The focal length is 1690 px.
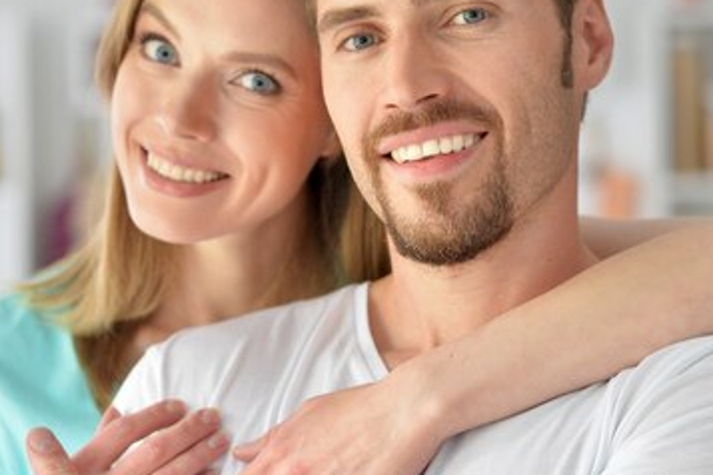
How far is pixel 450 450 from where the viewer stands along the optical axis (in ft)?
5.20

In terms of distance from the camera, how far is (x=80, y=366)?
2070 millimetres

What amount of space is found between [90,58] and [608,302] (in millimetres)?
3740

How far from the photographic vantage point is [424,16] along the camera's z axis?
63.9 inches

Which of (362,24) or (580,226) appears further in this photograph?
(580,226)

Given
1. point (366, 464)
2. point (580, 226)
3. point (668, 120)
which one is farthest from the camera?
point (668, 120)

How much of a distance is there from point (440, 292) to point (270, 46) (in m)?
0.39

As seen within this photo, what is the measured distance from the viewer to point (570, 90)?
5.58 ft

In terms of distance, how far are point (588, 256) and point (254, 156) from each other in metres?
0.41

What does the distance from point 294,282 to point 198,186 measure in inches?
9.6

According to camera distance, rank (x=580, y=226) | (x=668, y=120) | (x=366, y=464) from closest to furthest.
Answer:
(x=366, y=464), (x=580, y=226), (x=668, y=120)

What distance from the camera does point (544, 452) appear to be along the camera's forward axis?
1536 millimetres

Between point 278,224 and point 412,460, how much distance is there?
668 mm

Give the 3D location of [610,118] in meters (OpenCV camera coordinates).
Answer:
(0.78, -0.37, 5.22)

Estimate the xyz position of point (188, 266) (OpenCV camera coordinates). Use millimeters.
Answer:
(-214, 37, 2156)

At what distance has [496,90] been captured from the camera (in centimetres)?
162

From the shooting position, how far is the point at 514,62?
163cm

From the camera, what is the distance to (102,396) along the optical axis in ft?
6.73

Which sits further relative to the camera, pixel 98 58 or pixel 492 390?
pixel 98 58

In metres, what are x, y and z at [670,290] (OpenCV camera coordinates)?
(0.30, 0.05, 1.60)

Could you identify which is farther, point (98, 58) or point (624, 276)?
point (98, 58)

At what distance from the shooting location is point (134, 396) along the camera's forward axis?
68.6 inches

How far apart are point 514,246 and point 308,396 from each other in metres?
0.26
